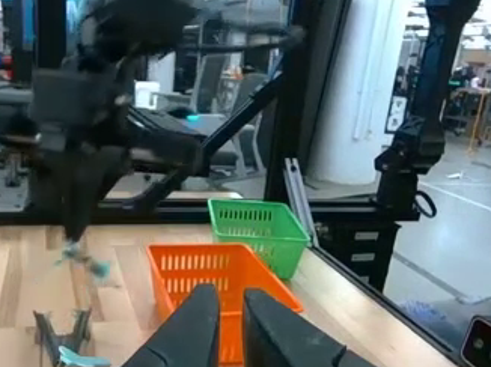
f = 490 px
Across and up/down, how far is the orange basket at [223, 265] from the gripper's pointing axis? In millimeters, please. right 28 millimeters and down 170 millimeters
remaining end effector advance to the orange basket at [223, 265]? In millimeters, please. 387 millimeters
